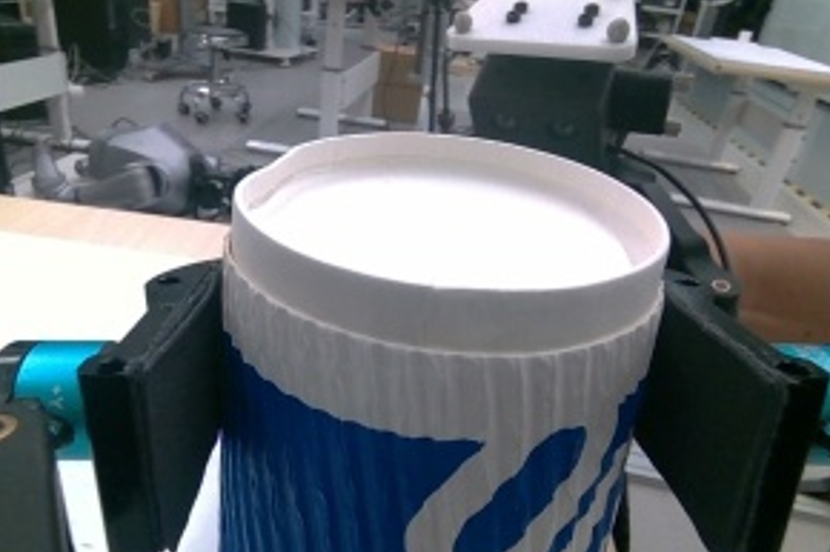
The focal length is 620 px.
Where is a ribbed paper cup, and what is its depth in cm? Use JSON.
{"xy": [430, 441], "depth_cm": 7.2}
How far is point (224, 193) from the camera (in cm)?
193.3
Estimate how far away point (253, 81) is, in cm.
413.6
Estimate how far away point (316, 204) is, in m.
0.094
